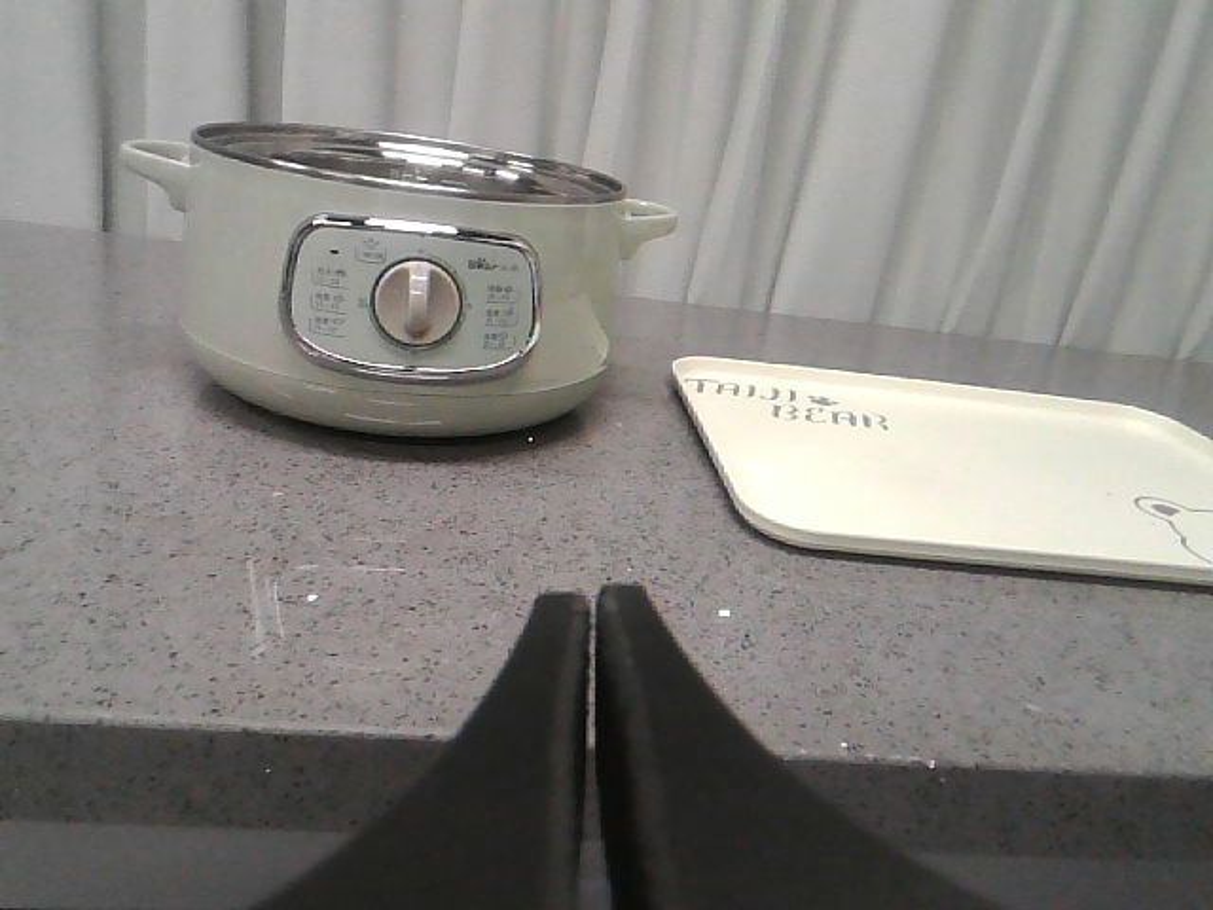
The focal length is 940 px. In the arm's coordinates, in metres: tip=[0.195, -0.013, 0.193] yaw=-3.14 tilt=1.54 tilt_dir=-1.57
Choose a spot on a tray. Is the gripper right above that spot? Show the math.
Tray: at (853, 463)
Spot straight below the gripper: below the picture
Gap right in the picture ≈ 0.181 m
Gap up in the picture ≈ 0.381 m
Picture right, in the arm's axes = (cos(yaw), sin(yaw)) = (cos(-3.14), sin(-3.14)) = (-1.000, -0.002)
Picture up, in the arm's axes = (-sin(yaw), cos(yaw)) = (0.002, -1.000)
Move = gap right × picture right + gap up × picture up = 0.181 × (-1.000, -0.002) + 0.381 × (0.002, -1.000) = (-0.180, -0.381) m
Goal = tip + move = (0.195, -0.013) + (-0.180, -0.381) = (0.015, -0.394) m
Length of the move = √((-0.180)² + (-0.381)²) = 0.421 m
Lined up (within 0.02 m)? 0.421 ≥ 0.02, so no
